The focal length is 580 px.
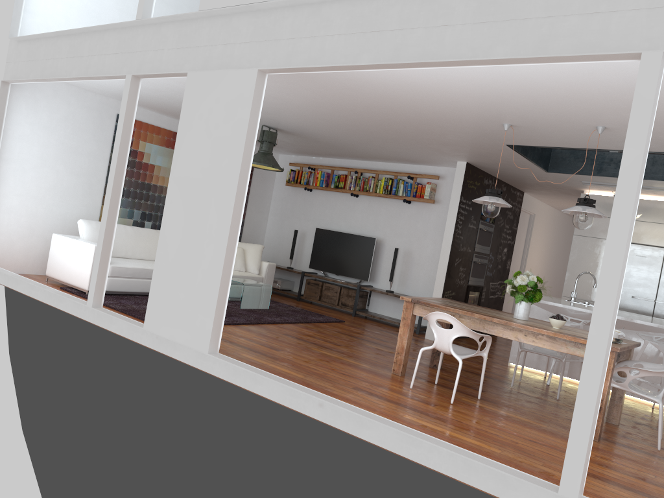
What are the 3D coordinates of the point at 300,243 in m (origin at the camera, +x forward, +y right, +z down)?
(10.23, -0.56, -0.10)

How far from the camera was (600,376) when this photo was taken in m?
2.63

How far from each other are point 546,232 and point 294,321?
620 cm

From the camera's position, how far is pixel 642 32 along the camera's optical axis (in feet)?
9.02

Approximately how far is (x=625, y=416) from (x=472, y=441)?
7.95 ft

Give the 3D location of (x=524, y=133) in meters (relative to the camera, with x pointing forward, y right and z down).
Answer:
(5.69, 1.91, -1.14)

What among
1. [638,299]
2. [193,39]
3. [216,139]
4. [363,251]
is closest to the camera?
[216,139]

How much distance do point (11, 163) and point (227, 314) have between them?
3.23 metres

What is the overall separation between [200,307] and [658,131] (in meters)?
3.99

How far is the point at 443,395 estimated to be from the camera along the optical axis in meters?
4.91

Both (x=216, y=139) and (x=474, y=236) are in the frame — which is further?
(x=474, y=236)

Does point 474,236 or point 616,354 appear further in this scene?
point 474,236

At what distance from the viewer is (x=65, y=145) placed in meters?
7.50

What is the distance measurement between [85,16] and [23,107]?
57.6 inches

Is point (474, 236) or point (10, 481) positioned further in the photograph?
point (474, 236)

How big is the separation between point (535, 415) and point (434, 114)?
9.46ft

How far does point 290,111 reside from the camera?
21.9ft

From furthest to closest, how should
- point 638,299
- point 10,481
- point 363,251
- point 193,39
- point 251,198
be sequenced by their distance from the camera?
point 251,198
point 363,251
point 638,299
point 10,481
point 193,39

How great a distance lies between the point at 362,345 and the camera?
21.7ft

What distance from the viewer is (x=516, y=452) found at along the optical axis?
372 centimetres

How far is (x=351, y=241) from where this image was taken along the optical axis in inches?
368

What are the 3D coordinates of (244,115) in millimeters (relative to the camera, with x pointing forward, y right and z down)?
(4177, -638, -973)

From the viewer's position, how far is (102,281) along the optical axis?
5.16 metres
